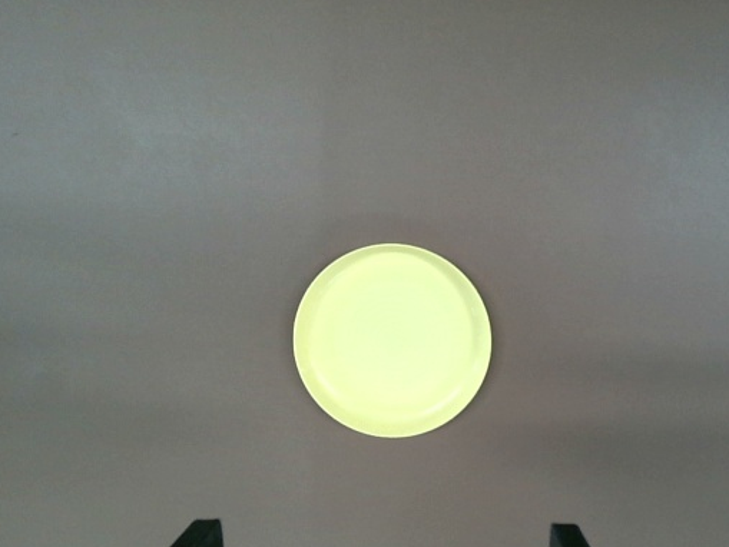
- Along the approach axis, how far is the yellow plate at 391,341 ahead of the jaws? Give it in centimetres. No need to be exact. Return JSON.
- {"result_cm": 37}
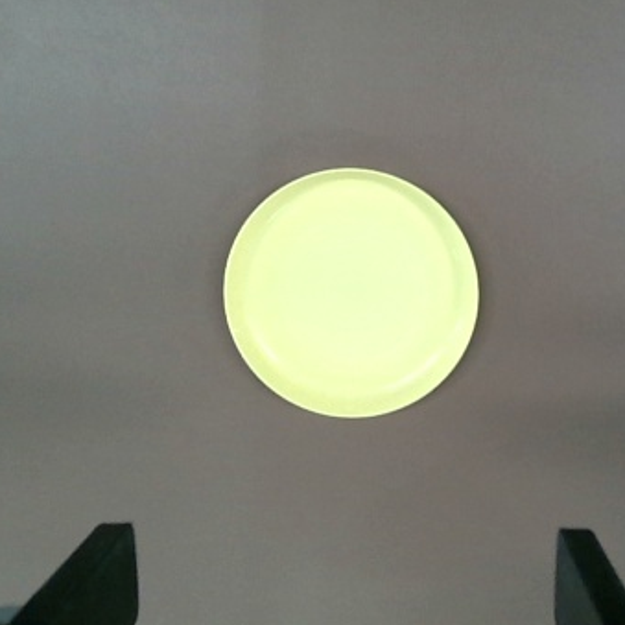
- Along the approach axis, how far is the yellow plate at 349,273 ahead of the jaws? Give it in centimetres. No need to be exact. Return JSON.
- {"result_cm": 37}
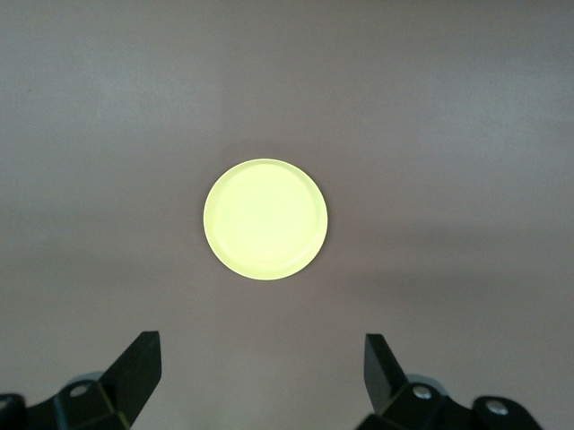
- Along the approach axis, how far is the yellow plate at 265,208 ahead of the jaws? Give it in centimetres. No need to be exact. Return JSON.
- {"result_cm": 37}
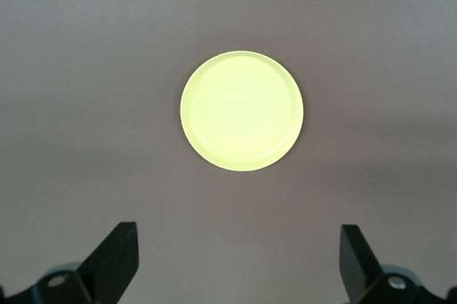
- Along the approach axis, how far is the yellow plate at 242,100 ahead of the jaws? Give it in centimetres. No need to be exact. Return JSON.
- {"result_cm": 37}
